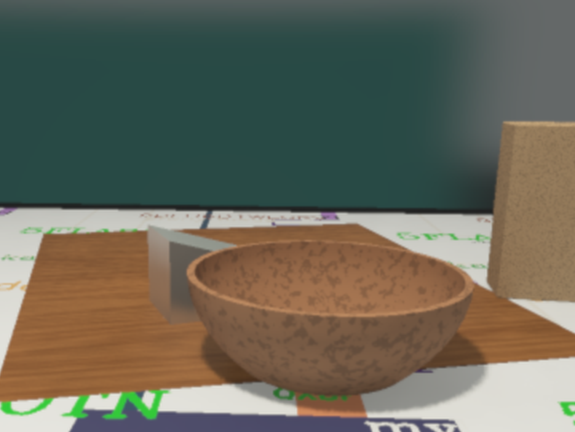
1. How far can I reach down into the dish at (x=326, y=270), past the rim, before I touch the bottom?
0.036 meters
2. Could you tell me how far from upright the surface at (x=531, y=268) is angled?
0 degrees
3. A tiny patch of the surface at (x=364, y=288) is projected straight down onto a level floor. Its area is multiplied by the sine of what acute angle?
30 degrees
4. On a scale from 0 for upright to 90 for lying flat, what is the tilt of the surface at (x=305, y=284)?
30 degrees
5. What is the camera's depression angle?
10 degrees
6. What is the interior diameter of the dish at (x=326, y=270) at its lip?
0.111 meters
